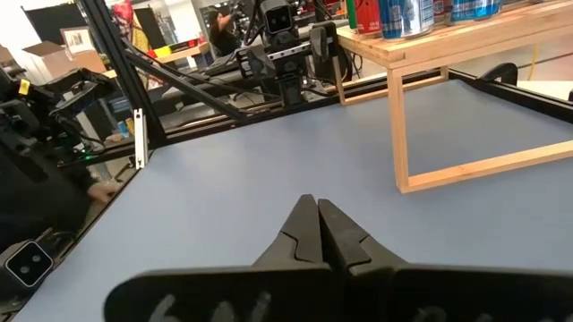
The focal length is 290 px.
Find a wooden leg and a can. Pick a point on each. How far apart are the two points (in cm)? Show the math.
Wooden leg: pixel (395, 79), depth ~ 28.4 cm
Can: pixel (406, 14), depth ~ 29.2 cm
Offset in the image plane ~ 7.0 cm
Depth offset = 29.2 - 28.4 = 0.8 cm
Straight-line distance = sqrt(offset in the image plane**2 + depth offset**2) = sqrt(7.0**2 + 0.8**2) = 7.0 cm
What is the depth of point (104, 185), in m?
0.570
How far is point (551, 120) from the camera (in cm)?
41.1
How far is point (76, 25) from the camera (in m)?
2.050
